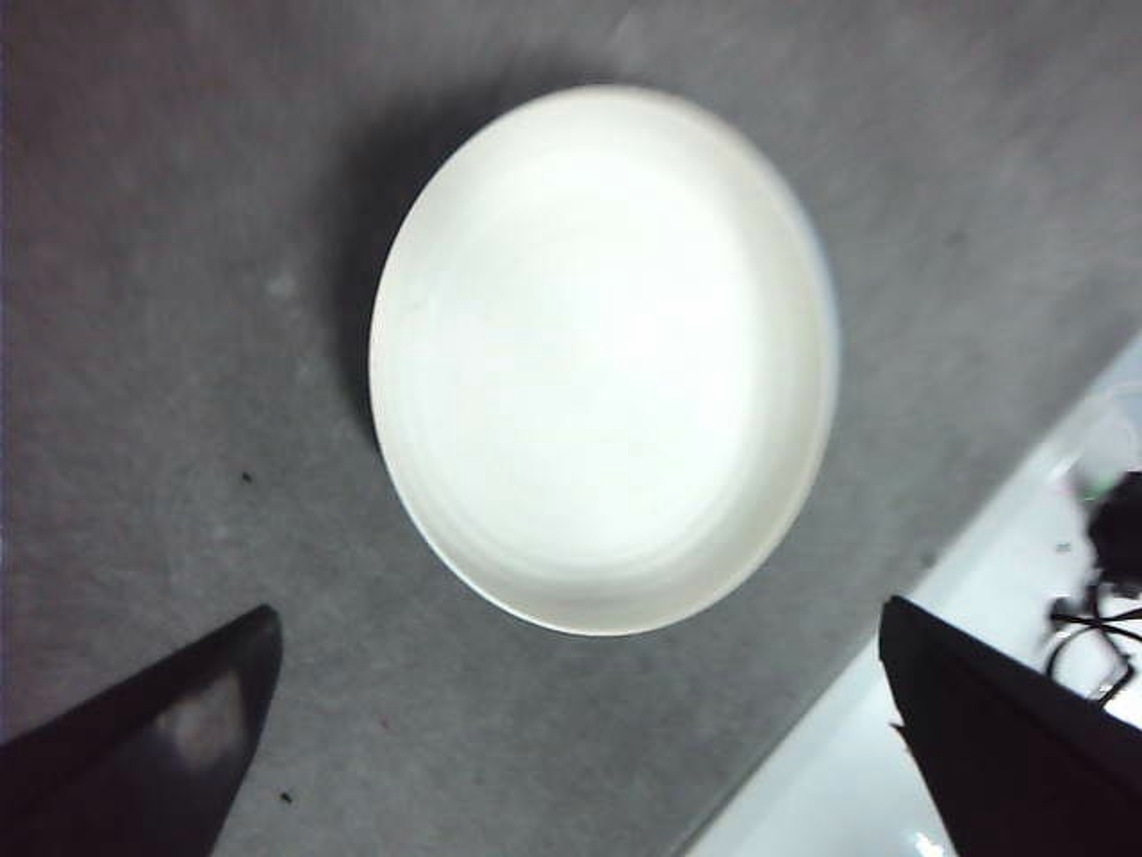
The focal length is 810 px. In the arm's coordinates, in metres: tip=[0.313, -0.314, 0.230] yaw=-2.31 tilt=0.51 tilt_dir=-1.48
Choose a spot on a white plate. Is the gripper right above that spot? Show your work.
White plate: pixel (604, 343)
Spot straight below the gripper: (410, 516)
Offset right in the image ≈ 0.081 m
Offset up in the image ≈ 0.067 m
Image right, in the arm's axes = (cos(yaw), sin(yaw)) = (cos(-2.31), sin(-2.31)) = (-0.674, -0.739)
Image up, in the arm's axes = (-sin(yaw), cos(yaw)) = (0.739, -0.674)
Move = offset right × image right + offset up × image up = 0.081 × (-0.674, -0.739) + 0.067 × (0.739, -0.674) = (-0.005, -0.105) m
Target = tip + move = (0.313, -0.314) + (-0.005, -0.105) = (0.308, -0.419) m
Distance to move = √((-0.005)² + (-0.105)²) = 0.105 m
Lined up (within 0.02 m)? 0.105 ≥ 0.02, so no
